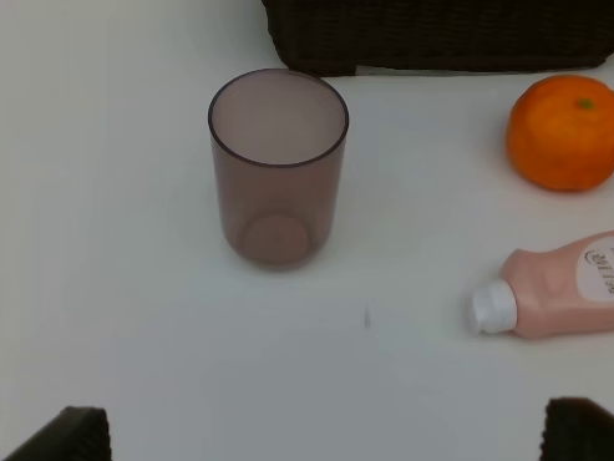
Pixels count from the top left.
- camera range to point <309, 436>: 384 millimetres
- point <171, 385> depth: 398 millimetres
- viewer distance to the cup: 357 millimetres
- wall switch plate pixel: Not in the image
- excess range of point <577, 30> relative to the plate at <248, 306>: Not found
